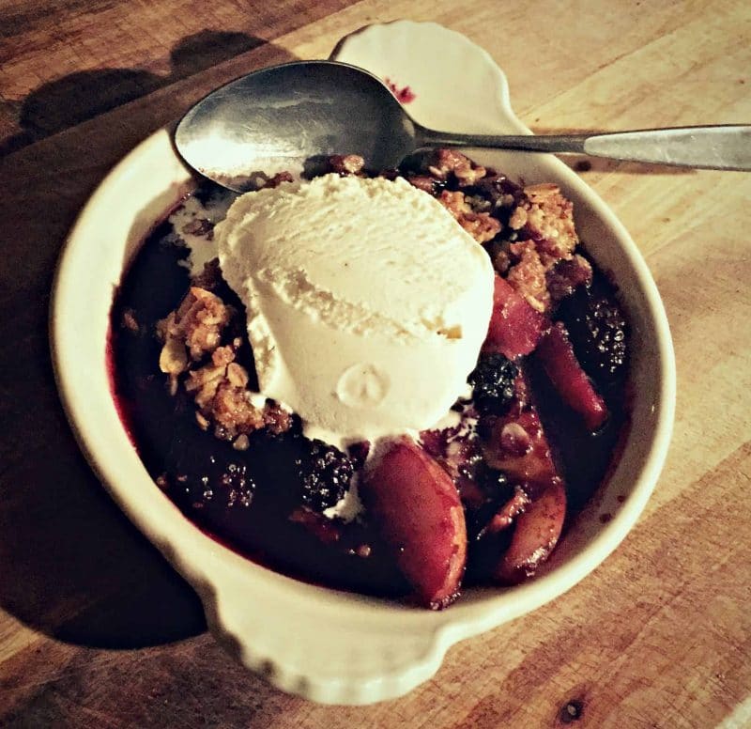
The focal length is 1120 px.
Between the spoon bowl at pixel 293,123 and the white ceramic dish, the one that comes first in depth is the white ceramic dish.
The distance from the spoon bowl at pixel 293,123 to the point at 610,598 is 15.4 centimetres.
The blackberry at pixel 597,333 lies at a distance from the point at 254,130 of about 10.9 centimetres.
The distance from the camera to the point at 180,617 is 26.5 centimetres.
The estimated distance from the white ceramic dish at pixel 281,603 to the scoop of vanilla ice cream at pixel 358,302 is 7.2 centimetres.
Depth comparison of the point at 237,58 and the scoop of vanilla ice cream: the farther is the point at 237,58.
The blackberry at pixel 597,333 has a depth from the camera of 29.2 centimetres.
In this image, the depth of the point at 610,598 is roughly 28.2 centimetres.
